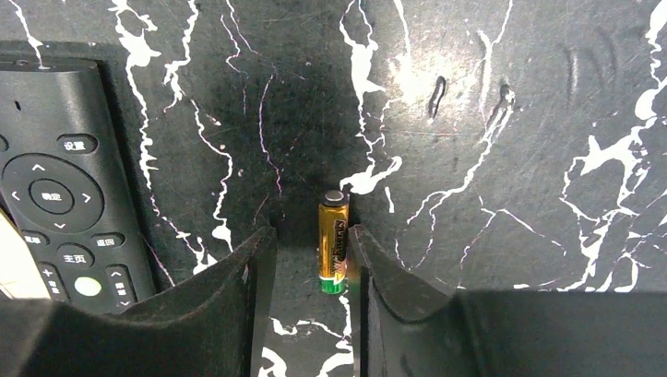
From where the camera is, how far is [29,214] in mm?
126

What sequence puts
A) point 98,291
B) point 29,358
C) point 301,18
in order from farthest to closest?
point 98,291 > point 301,18 > point 29,358

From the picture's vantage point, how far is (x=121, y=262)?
0.141 m

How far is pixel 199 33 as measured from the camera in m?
0.112

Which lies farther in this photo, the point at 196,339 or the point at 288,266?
the point at 288,266

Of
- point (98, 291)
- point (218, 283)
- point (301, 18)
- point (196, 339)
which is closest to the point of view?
point (196, 339)

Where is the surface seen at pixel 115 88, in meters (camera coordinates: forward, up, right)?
(0.120, 0.030, -0.066)

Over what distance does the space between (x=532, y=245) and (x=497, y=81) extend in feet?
0.235

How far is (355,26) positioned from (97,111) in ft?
0.256

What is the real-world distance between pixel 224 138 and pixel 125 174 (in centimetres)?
3.8

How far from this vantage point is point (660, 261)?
16.3cm

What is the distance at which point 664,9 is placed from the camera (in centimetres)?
11.1

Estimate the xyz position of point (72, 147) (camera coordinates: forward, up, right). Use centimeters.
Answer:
(11.4, 1.2, -7.6)

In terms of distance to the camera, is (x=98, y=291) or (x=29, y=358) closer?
(x=29, y=358)

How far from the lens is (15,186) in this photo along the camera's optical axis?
4.75 inches

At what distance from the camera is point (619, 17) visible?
112 millimetres

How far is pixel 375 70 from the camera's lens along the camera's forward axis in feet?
0.389

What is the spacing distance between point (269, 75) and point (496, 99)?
7.0 centimetres

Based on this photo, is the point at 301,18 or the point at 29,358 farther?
the point at 301,18

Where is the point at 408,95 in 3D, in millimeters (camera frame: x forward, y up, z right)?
(123, 29, 23)

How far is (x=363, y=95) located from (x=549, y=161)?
0.069 m

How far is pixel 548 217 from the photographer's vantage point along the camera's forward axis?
0.150 m
